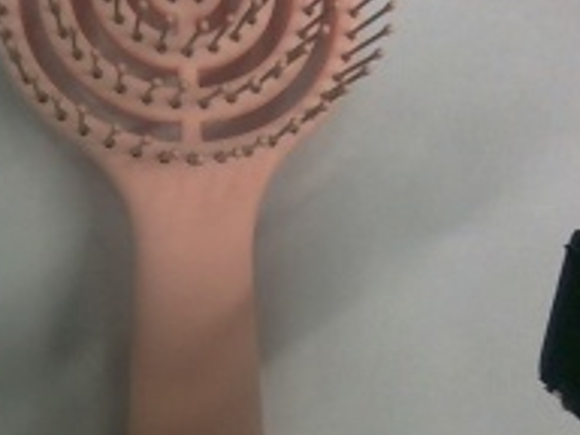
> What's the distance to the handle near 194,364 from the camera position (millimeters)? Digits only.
95
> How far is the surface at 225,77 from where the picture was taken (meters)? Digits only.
0.118
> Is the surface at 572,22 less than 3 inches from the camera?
no
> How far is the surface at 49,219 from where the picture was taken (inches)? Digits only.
4.8
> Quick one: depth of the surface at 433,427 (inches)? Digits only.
5.7
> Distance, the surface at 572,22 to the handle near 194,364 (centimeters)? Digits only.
11.2
